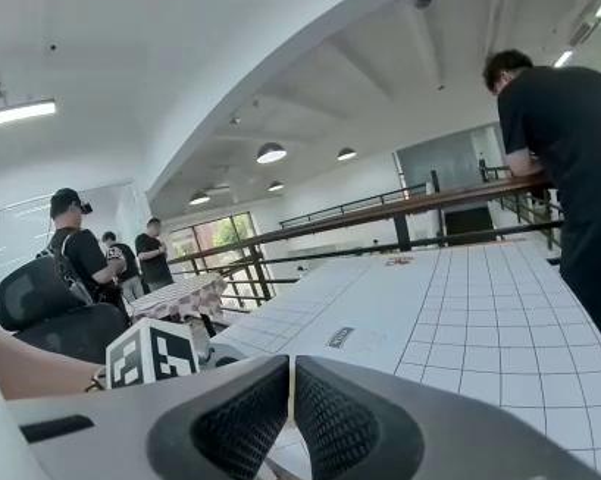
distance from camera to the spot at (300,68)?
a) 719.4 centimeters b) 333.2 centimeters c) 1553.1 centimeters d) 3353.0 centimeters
b) 333.2 centimeters
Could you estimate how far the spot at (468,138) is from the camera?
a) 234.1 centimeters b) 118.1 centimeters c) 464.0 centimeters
c) 464.0 centimeters
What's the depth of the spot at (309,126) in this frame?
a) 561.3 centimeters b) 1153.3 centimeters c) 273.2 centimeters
a) 561.3 centimeters
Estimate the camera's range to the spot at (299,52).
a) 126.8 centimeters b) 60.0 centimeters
a) 126.8 centimeters
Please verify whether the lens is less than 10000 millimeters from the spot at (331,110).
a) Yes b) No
a) Yes
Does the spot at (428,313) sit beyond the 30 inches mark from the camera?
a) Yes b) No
b) No
